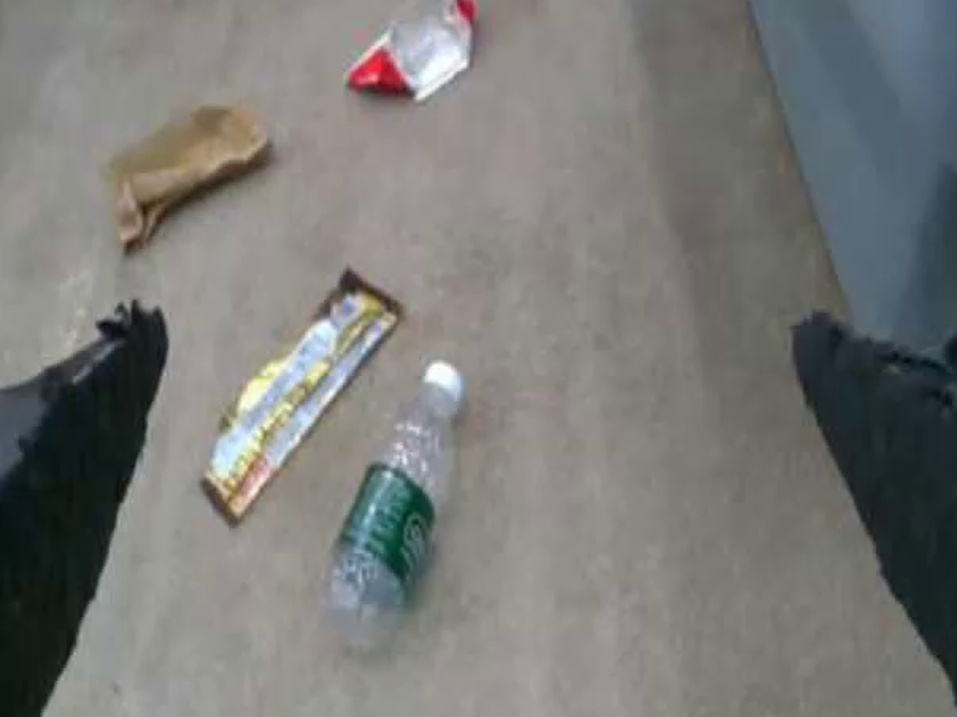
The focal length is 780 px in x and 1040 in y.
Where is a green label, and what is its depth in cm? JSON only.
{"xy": [389, 522], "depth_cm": 54.0}
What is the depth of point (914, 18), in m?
0.43
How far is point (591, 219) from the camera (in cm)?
72.7
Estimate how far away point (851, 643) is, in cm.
49.8
